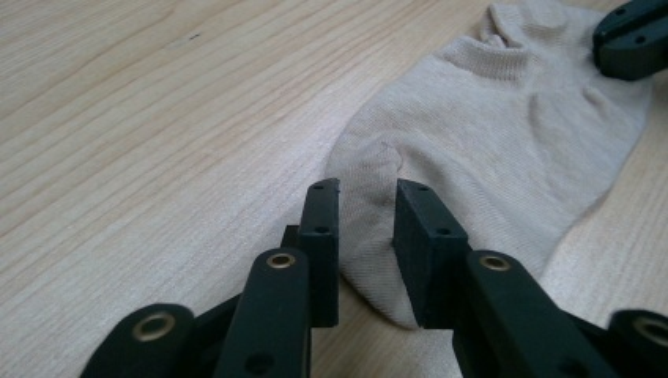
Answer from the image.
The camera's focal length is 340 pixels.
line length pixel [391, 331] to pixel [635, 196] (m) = 0.112
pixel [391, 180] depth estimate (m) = 0.107
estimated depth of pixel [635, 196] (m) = 0.133
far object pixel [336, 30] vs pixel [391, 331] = pixel [336, 30]
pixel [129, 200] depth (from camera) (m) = 0.119
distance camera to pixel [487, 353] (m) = 0.061
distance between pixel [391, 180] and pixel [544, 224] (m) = 0.061
